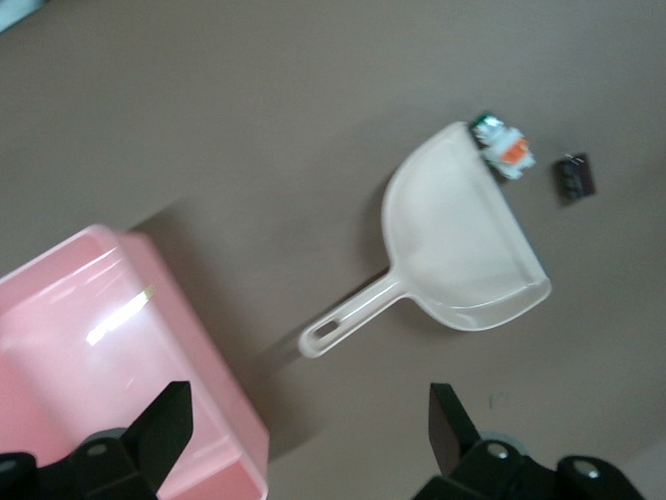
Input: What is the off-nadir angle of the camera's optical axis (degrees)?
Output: 5
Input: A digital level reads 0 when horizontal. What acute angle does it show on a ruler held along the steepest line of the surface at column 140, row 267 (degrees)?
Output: 85
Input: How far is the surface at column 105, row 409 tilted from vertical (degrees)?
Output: 90
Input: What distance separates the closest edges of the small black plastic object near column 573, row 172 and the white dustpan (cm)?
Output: 6.9
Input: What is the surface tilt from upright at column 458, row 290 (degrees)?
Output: 89
